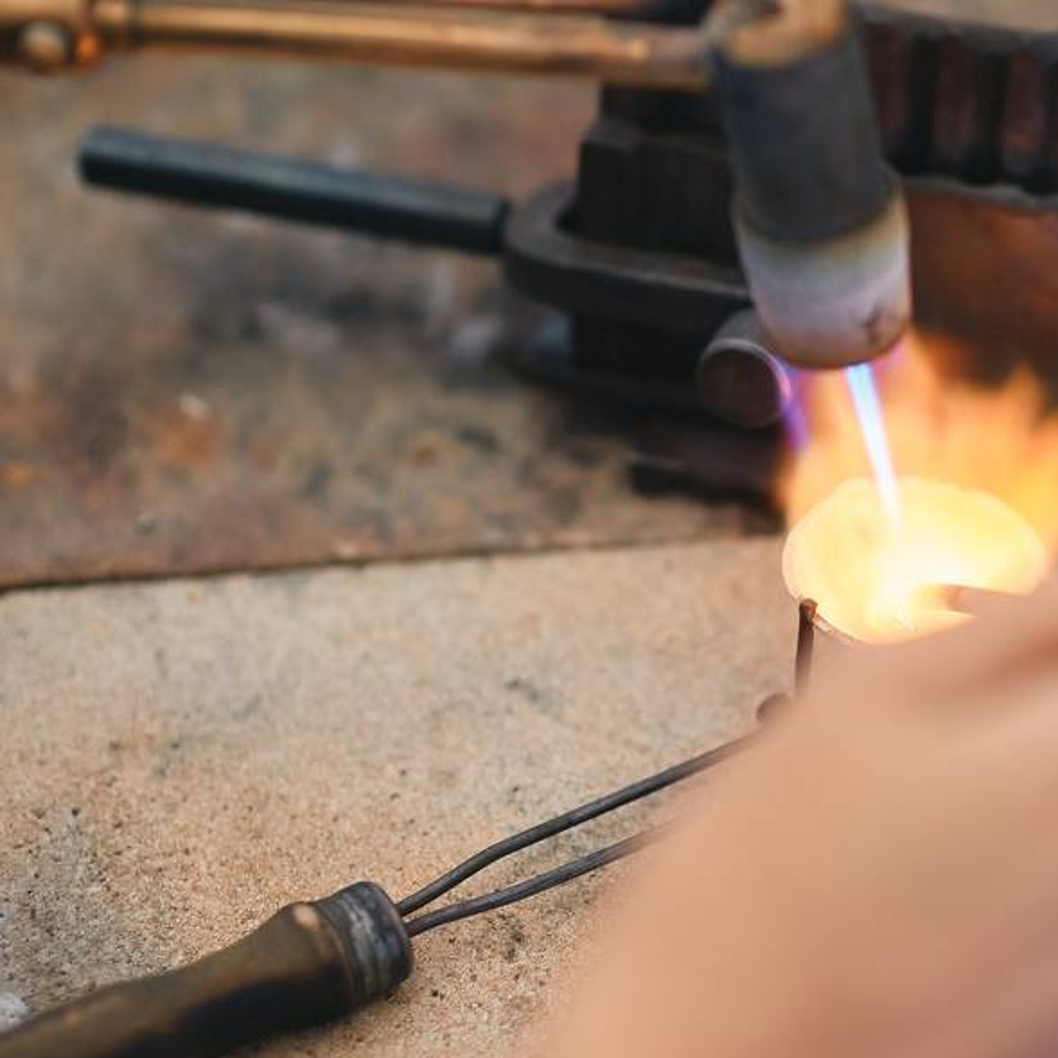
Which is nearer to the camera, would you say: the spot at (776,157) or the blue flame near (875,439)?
The spot at (776,157)

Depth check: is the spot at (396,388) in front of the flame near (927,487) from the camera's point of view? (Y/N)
N

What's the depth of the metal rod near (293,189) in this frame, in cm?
Around 66.5cm

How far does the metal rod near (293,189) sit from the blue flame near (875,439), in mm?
Around 179mm

